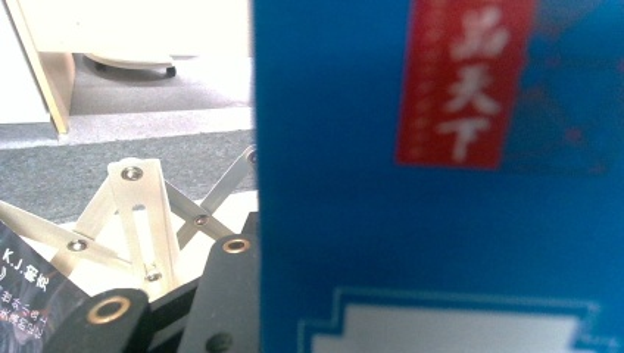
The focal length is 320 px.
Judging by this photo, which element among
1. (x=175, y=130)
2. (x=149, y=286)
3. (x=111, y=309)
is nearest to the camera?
(x=111, y=309)

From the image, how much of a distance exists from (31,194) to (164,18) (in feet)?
2.451

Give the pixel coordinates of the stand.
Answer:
(139, 214)

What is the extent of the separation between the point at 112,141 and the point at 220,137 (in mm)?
426

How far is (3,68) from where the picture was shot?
1042 millimetres

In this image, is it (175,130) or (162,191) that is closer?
(162,191)

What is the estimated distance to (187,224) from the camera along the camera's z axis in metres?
0.212

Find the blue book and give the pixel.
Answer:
[443,221]

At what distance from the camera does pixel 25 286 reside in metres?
0.151

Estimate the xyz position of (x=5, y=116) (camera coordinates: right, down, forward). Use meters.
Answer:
(-1.105, -0.215, 1.140)

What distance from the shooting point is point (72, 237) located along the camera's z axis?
0.176 metres

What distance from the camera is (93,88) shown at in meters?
1.532

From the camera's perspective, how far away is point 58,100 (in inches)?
48.18

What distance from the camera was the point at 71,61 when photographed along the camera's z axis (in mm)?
1534

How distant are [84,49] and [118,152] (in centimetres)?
38.1

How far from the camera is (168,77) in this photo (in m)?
1.753

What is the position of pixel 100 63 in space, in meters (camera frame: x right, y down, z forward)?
(-1.140, -0.607, 1.704)

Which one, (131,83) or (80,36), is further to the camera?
(131,83)

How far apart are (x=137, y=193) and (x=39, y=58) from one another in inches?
51.07
